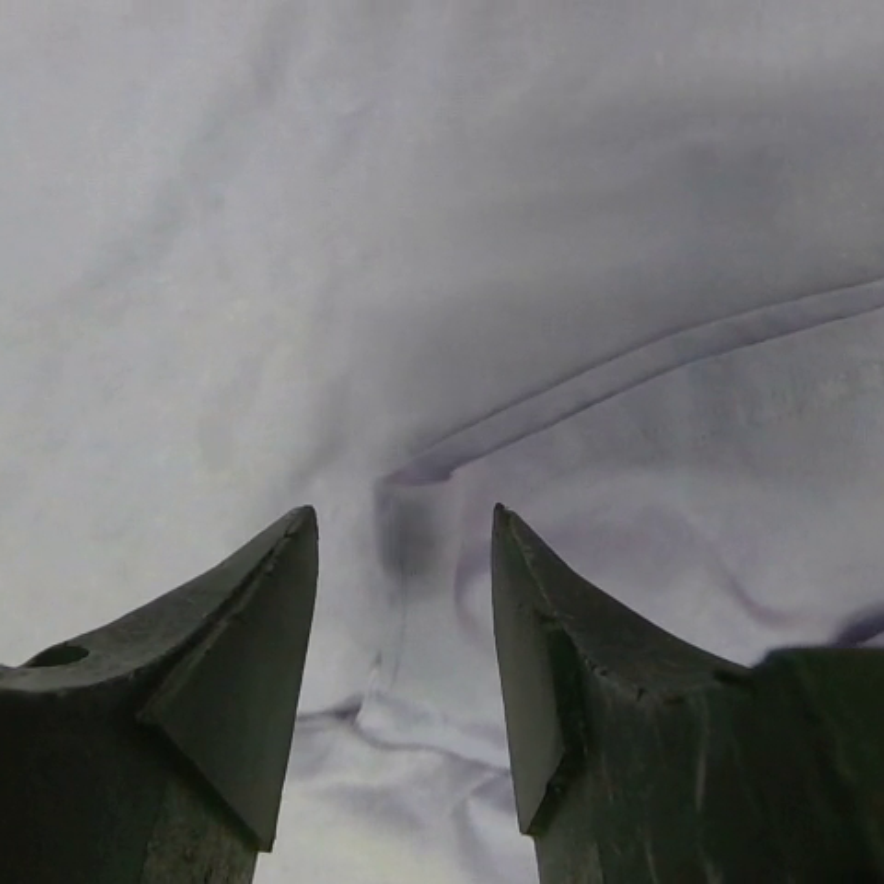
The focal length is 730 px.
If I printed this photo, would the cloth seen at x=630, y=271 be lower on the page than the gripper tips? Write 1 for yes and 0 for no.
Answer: 0
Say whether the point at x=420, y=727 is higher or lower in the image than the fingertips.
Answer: lower
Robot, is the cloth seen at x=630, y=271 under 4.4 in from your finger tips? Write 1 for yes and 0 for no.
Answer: 1
